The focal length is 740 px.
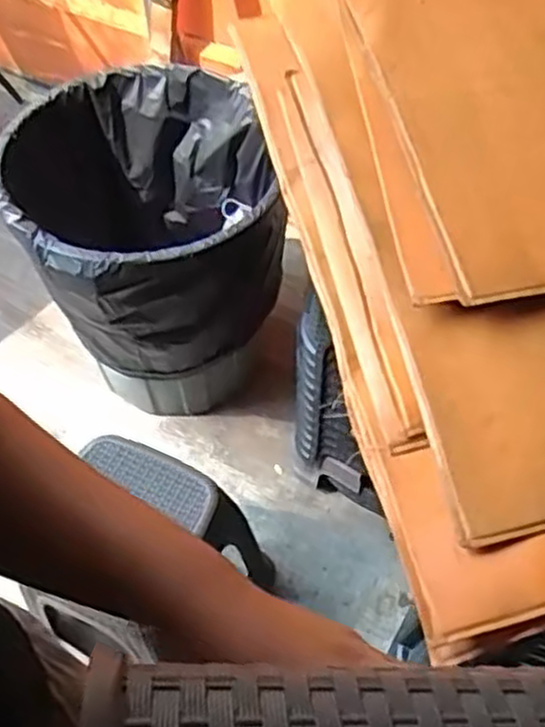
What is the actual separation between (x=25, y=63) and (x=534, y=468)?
185.0 centimetres

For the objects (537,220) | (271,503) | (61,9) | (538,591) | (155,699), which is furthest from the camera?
(61,9)

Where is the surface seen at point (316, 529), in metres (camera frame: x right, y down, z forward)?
(0.096, 0.360, 1.598)

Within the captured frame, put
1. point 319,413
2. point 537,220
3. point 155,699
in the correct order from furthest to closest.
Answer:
point 319,413 → point 537,220 → point 155,699

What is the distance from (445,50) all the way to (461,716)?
2.317 feet

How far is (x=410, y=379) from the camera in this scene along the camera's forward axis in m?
0.728

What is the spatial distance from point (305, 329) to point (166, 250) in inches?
10.20

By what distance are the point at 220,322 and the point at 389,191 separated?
66.4cm

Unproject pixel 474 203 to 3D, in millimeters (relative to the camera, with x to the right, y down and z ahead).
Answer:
(195, -154, 717)

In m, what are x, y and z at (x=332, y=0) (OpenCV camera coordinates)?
(0.072, -0.439, 0.917)

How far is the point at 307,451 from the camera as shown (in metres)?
1.530

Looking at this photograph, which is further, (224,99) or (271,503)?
(271,503)

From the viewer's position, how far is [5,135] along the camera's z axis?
1322 millimetres

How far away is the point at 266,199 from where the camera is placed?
126.4 cm

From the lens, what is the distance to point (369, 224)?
79.6cm

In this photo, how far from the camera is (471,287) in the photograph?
700mm

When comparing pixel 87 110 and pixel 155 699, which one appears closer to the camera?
pixel 155 699

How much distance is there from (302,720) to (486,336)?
0.512 metres

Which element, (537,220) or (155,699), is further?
(537,220)

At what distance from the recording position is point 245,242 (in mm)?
1305

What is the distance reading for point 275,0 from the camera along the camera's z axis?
0.969 metres

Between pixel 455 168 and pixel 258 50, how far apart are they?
1.090 feet

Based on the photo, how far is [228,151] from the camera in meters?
1.484
